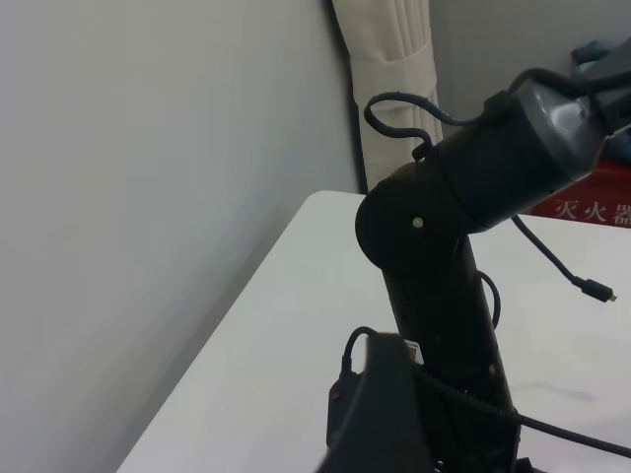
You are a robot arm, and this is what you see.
[request] What's the camera depth reading for point (586, 256), in metres? Just the number.
[reply] 0.743
[request] What's the camera depth reading for point (103, 418), in metres? Just the number.
[reply] 0.703
[request] What's the camera depth reading for point (531, 23), in metres? Just the number.
[reply] 1.230
[request] What's the camera depth reading for point (149, 215), in metres? Just the number.
[reply] 0.715
[request] What's the camera depth reading for point (566, 287), in metres? Just the number.
[reply] 0.715
[request] What's the camera depth reading for point (119, 269), in metres? Just the number.
[reply] 0.684
[request] What's the camera depth reading for point (242, 364), in metres? Just the number.
[reply] 0.745
[request] what's the real distance point (586, 256) to point (531, 23)
(in metres) Just the number.
[reply] 0.679
